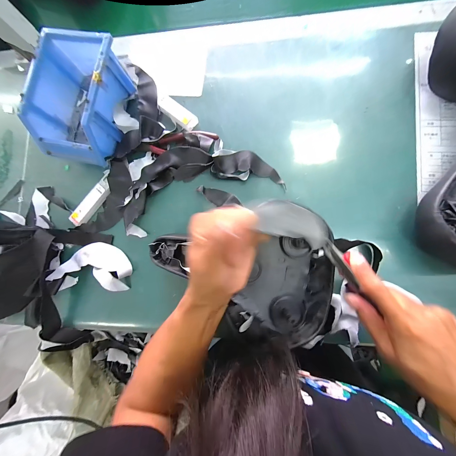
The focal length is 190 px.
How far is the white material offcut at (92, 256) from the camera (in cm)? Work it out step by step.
Edge pixels: (47, 276), (129, 289)
Actual size ≈ 13.4 cm
Size in pixels = √((129 − 47)² + (289 − 276)²) = 83 px
Distance from the camera = focal length × actual size / size in pixels = 190 × 13.4 / 83 = 30.7 cm
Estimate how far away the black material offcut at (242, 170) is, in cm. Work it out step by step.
Edge pixels: (210, 171), (284, 182)
Actual size ≈ 11.9 cm
Size in pixels = √((284 − 210)² + (182 − 171)²) = 75 px
Distance from the camera = focal length × actual size / size in pixels = 190 × 11.9 / 75 = 30.1 cm
